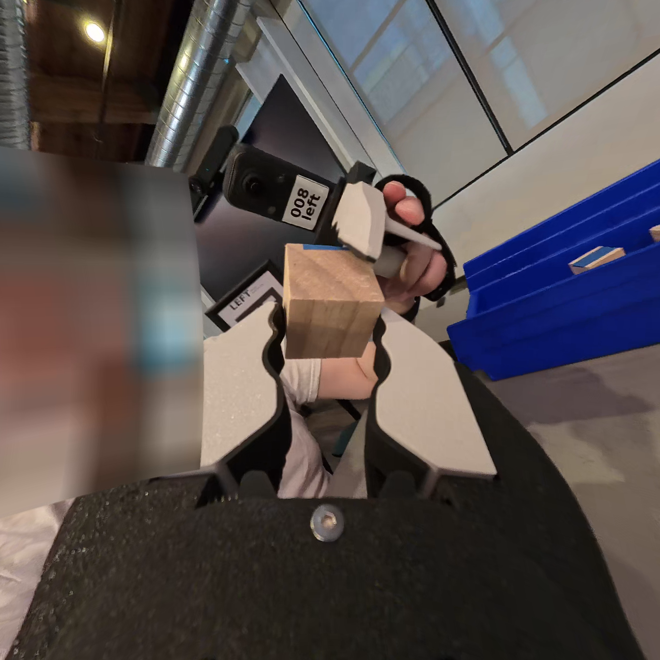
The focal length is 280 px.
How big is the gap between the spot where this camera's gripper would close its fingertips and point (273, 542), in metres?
0.107

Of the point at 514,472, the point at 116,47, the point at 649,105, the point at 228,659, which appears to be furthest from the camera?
the point at 116,47

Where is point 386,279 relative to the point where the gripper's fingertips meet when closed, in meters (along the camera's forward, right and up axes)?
(0.073, 0.044, 0.029)

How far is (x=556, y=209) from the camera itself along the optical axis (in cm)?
218.2

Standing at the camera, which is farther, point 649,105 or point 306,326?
point 649,105

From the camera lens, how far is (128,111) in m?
2.498

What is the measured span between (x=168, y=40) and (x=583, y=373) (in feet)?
12.340

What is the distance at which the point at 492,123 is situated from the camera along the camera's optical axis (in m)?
2.133

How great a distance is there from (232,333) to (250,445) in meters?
0.048

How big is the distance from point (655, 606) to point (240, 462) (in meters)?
0.240

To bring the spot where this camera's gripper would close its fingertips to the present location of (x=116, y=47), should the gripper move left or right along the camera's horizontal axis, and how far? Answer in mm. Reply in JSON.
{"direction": "left", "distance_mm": 1735}

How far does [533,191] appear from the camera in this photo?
2.191 metres

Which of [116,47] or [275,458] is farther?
[116,47]

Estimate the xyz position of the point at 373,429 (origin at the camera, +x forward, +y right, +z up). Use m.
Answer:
(0.071, 0.011, -0.026)

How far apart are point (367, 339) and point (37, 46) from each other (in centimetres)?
339.5

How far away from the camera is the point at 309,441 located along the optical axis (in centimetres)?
45.8

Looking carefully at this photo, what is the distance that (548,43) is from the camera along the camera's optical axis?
5.966ft

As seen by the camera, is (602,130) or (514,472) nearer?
(514,472)

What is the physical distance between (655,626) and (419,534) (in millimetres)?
214

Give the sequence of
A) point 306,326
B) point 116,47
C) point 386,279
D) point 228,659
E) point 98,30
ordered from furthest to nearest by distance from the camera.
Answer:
point 116,47
point 98,30
point 386,279
point 306,326
point 228,659

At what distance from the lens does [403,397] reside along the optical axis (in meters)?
0.079

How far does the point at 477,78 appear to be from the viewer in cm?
204.6

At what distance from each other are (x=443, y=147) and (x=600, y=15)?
1012 mm

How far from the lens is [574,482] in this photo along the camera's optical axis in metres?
0.213

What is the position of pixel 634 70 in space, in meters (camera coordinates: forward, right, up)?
(1.714, 1.887, 1.608)

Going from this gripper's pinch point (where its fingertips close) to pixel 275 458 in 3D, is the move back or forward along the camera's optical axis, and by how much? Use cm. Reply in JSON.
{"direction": "back", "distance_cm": 7.0}

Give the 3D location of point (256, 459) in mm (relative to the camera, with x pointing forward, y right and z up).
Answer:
(67, -18, -31)
